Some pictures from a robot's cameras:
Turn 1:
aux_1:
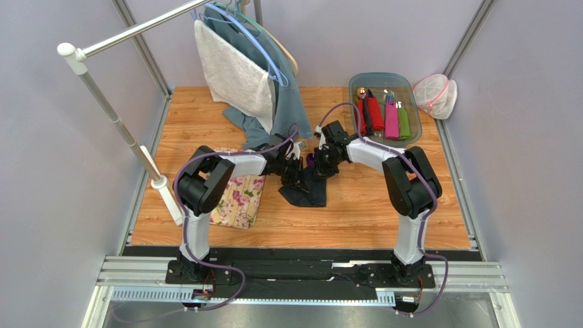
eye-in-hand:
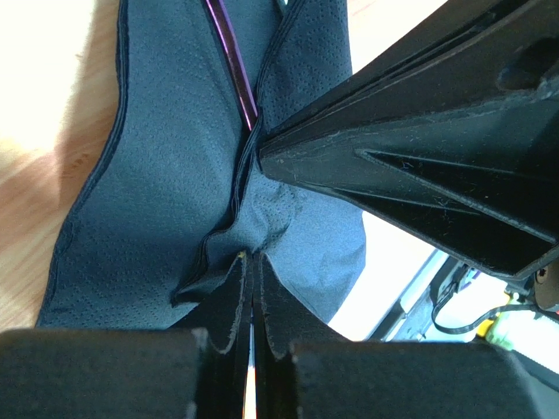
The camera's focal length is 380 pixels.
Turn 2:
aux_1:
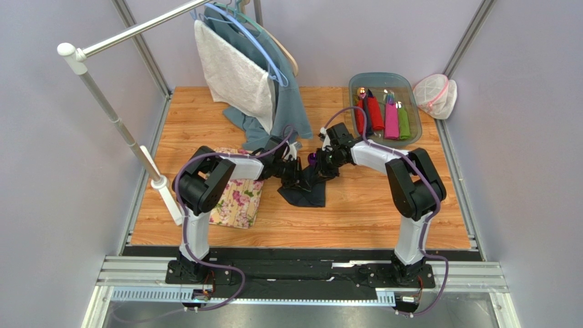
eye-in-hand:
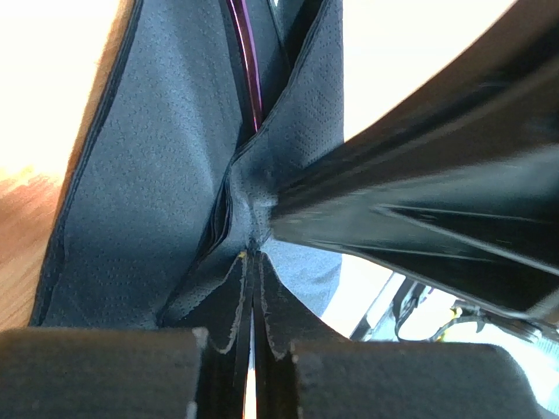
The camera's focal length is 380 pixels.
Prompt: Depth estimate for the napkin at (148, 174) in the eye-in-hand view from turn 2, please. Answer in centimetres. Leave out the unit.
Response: 9.8

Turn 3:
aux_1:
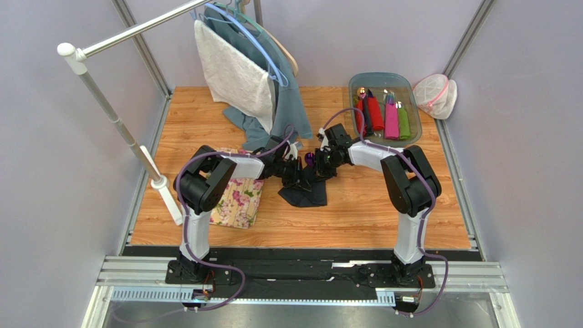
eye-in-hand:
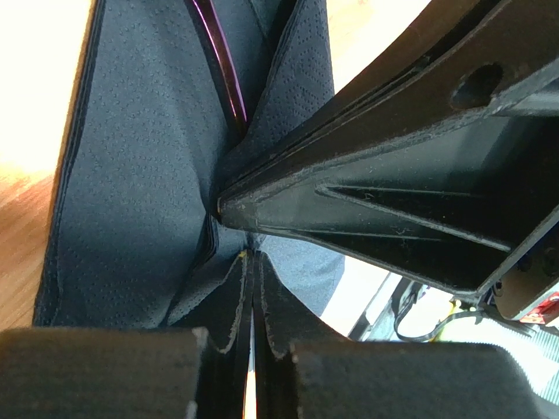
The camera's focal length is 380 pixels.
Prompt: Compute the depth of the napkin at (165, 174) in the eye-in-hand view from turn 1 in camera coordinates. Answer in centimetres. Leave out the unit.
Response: 10.3

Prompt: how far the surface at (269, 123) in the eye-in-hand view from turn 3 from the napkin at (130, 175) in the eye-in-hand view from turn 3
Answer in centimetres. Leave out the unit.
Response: 5.0

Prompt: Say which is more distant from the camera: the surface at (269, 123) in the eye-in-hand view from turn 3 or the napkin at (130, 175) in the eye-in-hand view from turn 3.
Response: surface at (269, 123) in the eye-in-hand view from turn 3

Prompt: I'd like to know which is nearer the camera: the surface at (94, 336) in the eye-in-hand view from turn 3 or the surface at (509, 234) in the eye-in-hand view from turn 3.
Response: surface at (94, 336) in the eye-in-hand view from turn 3

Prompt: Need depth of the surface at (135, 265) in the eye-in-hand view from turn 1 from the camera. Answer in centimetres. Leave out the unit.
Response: 10.9

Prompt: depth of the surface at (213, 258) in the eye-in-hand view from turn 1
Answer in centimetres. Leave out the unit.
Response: 12.9

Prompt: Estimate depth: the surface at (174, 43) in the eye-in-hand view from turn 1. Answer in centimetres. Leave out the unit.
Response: 9.2

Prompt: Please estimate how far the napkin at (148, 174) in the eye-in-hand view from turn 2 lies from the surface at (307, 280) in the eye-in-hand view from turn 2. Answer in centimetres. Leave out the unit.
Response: 11.5

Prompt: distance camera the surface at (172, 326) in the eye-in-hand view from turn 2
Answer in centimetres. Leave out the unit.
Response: 12.7

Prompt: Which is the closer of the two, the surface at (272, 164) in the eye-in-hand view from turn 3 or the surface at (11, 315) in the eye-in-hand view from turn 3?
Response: surface at (11, 315) in the eye-in-hand view from turn 3

